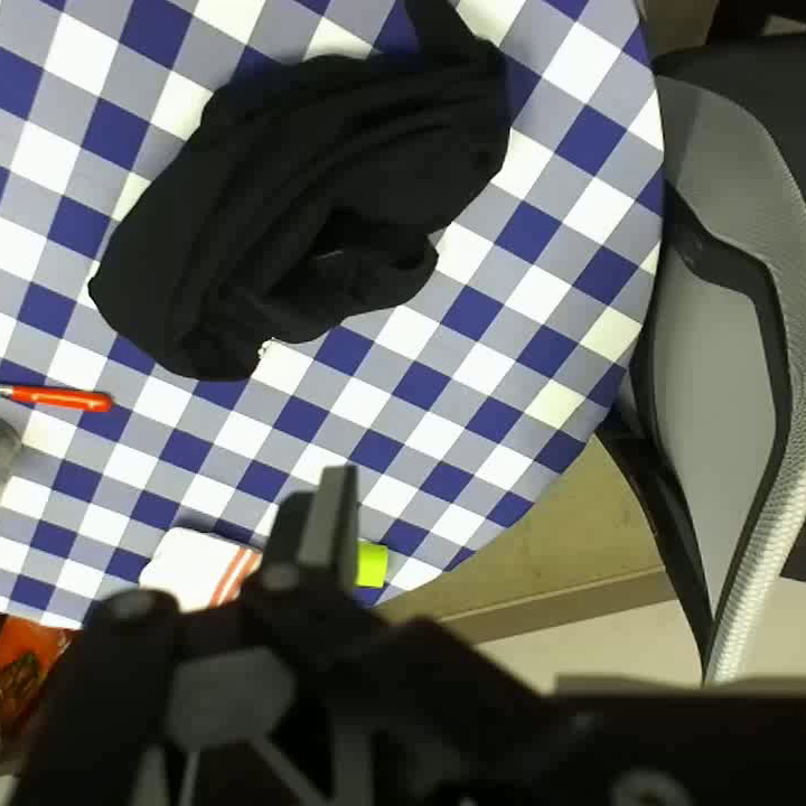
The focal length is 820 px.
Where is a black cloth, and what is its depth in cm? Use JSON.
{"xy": [341, 152], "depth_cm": 54.6}
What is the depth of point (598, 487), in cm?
199.5
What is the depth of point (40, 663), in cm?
176.8
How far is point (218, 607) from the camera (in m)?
0.12
